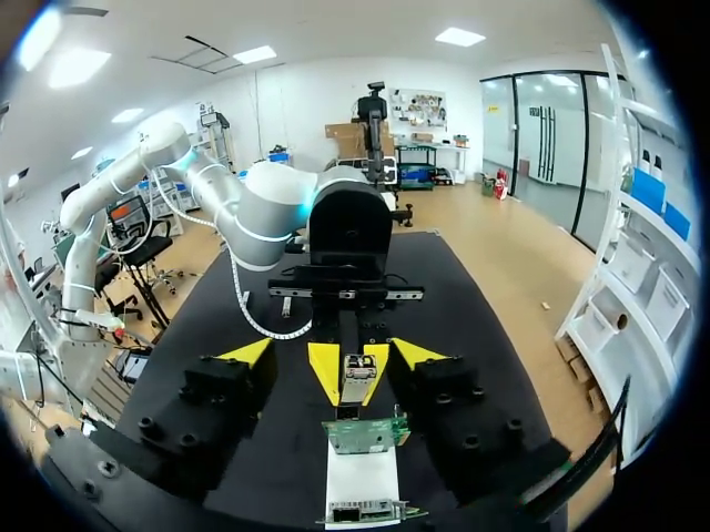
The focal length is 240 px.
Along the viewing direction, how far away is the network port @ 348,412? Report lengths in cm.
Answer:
about 12.7 cm
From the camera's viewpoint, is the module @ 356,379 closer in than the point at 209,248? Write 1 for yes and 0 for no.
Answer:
1
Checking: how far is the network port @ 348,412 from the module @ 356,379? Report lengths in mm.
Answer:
about 56 mm
